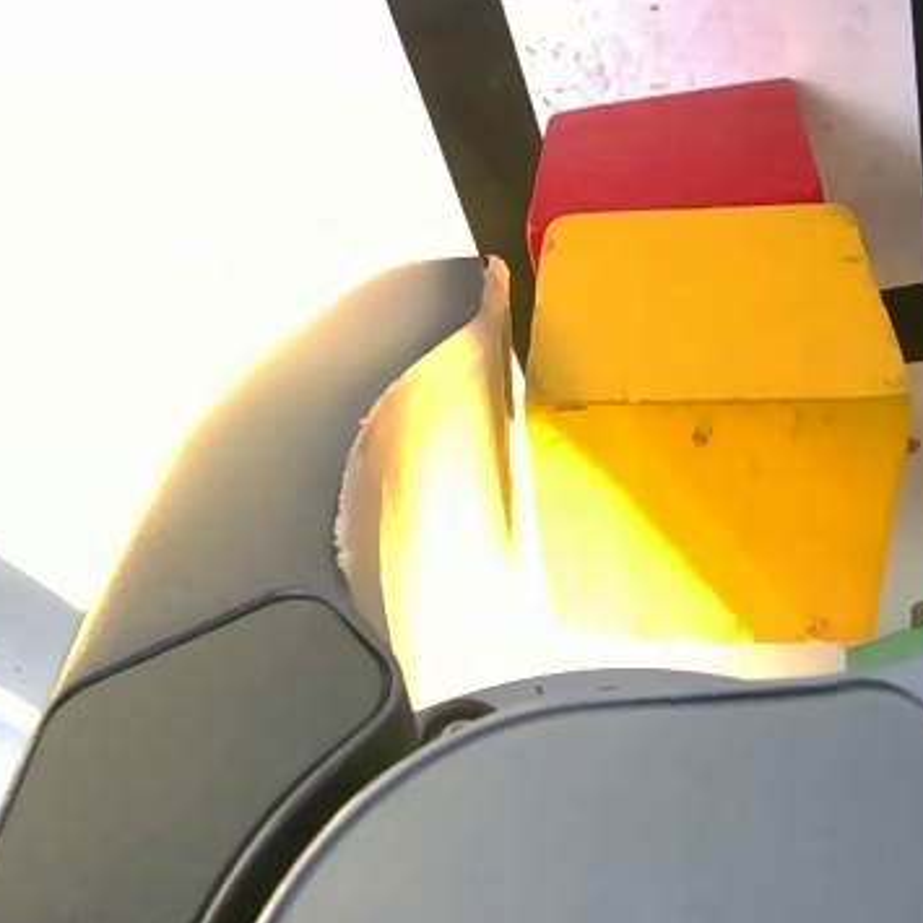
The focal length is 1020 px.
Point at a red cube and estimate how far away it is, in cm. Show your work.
Pixel: (674, 159)
Opposite edges: (534, 190), (806, 132)
Span in the image = sqrt((806 - 534)^2 + (190 - 132)^2) = 278 px
Real span: about 4.1 cm
Distance from the camera = focal length * real span / span in the image = 1020 * 4.1 / 278 = 15.0 cm
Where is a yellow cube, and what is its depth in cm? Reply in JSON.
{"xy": [713, 417], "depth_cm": 10.8}
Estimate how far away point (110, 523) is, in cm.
25.3
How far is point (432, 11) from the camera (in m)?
0.16
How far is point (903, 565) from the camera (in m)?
0.23
